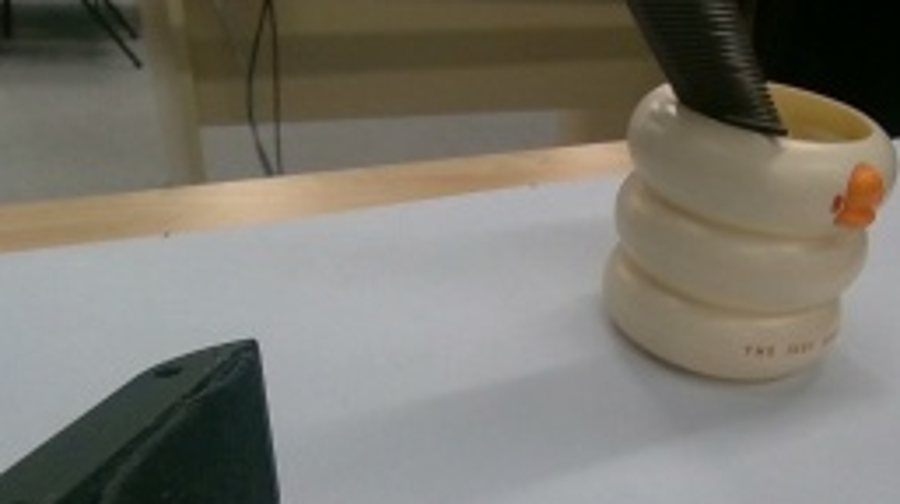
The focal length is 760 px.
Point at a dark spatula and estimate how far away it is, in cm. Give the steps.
Position in the image: (698, 29)
Endpoints: (654, 52), (736, 13)
Apparent size = sqrt((736 - 654)^2 + (52 - 13)^2) = 91 px
Real size ≈ 3.1 cm
Depth = focal length * real size / apparent size = 760 * 3.1 / 91 = 25.9 cm
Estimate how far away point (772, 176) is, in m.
0.256
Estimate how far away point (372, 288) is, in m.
0.335
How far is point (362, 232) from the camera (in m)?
0.378
